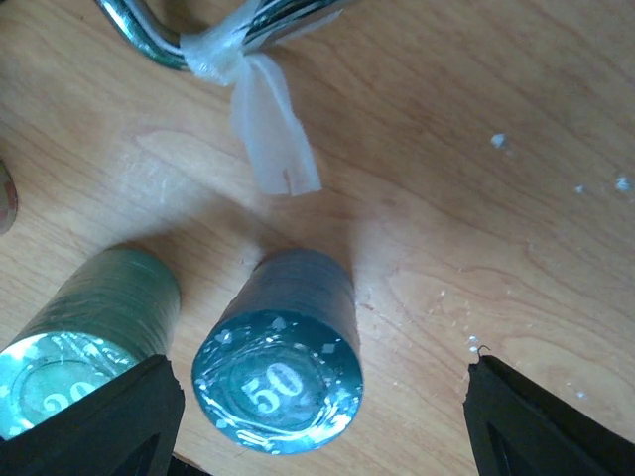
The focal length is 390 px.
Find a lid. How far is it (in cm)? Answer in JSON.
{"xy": [276, 377], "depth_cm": 8.4}
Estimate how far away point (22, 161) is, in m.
0.13
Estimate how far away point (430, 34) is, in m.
0.11
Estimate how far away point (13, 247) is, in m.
0.14
